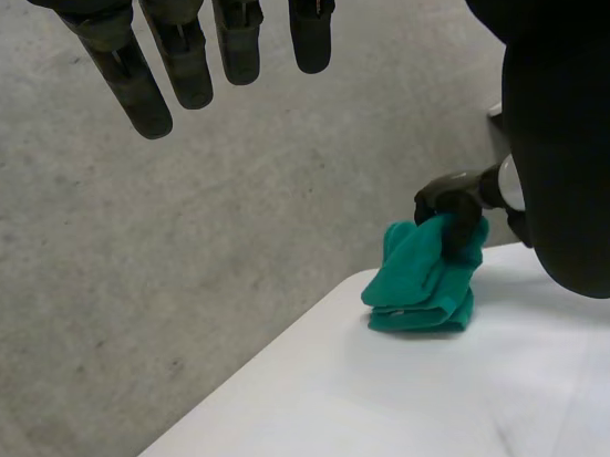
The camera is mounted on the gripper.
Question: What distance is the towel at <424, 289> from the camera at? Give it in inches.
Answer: Around 23in.

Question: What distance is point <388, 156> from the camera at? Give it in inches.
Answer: Around 46in.

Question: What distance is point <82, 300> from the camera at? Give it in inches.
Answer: Around 25in.

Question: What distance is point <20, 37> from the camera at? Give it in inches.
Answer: Around 25in.

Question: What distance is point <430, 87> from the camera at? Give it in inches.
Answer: Around 54in.

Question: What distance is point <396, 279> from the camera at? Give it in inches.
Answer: Around 24in.

